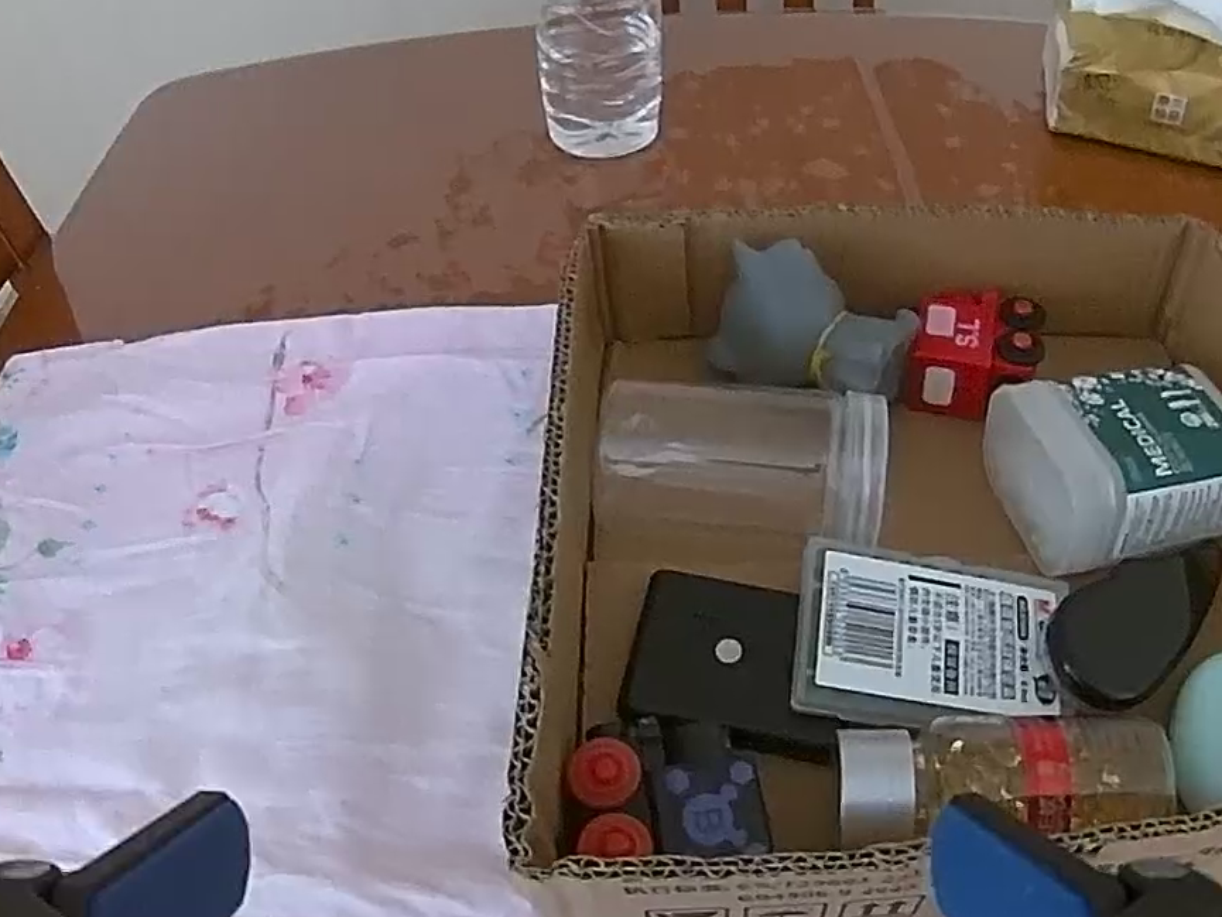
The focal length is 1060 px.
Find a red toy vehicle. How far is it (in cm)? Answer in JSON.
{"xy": [975, 341], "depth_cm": 36.0}
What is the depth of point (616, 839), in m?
0.264
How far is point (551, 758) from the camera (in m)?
0.262
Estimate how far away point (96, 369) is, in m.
0.454
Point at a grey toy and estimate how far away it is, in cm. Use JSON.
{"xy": [787, 328], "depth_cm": 35.8}
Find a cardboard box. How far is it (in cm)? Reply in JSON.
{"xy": [1133, 290], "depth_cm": 37.9}
